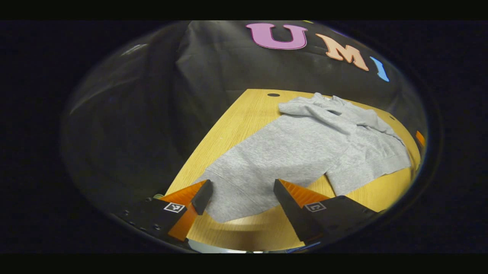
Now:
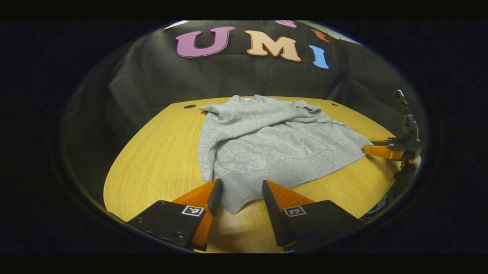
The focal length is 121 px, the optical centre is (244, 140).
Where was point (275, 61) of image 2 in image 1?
[349, 67]
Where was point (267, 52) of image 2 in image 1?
[342, 58]
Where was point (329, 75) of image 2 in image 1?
[389, 88]
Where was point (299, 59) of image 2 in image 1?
[367, 69]
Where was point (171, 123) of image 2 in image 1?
[269, 111]
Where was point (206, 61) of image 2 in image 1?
[287, 55]
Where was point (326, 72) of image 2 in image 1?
[387, 85]
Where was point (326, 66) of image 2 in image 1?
[387, 79]
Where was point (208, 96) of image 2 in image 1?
[287, 88]
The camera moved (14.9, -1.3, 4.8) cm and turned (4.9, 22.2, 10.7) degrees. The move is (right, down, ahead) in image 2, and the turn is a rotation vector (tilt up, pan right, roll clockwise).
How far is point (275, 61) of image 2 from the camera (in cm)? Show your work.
Same point in image 1: (349, 67)
Lens distortion: too large to triangulate
Depth: about 59.9 cm
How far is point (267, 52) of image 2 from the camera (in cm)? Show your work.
Same point in image 1: (342, 58)
Lens distortion: too large to triangulate
Depth: about 55.1 cm
